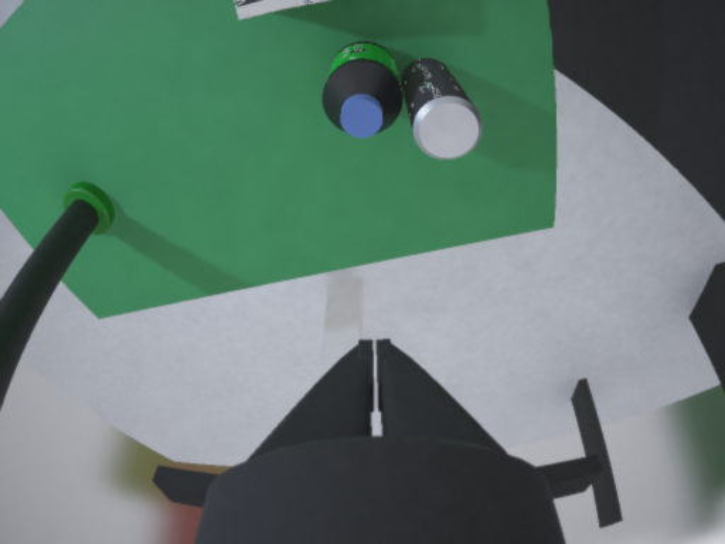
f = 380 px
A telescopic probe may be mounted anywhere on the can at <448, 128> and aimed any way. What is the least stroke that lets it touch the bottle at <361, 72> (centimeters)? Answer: 0.6cm
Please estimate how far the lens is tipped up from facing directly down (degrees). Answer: 45 deg
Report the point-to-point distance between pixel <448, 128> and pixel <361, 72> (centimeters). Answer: 7.7cm
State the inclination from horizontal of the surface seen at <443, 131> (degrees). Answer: 0 deg
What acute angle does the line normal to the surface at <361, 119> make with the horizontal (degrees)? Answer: 90 deg
